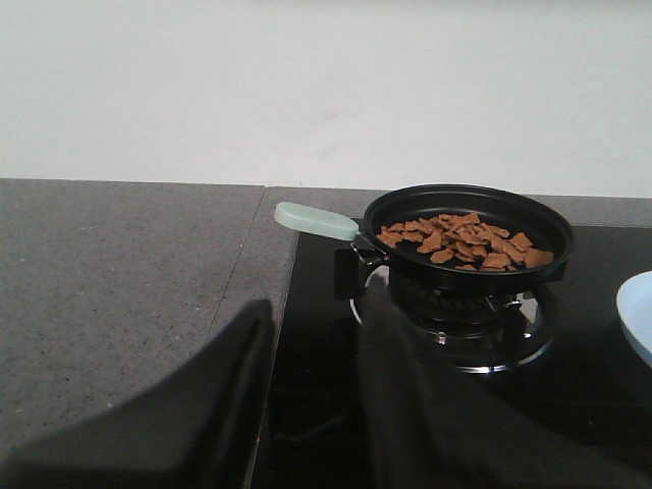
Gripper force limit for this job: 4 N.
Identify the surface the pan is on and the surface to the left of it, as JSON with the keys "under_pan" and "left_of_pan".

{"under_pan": "black stovetop", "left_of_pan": "speckled grey countertop"}

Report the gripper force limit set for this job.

4 N

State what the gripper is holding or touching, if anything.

Nothing visible

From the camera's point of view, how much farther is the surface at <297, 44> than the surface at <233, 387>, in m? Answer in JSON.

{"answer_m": 0.53}

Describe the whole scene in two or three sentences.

A black pan with a pale green handle sits on a black stovetop and holds many small reddish-brown pieces. A speckled grey countertop lies to the left, with a plain white wall behind, and part of a pale round dish shows at the right edge. Blurry dark gripper fingers fill part of the foreground.

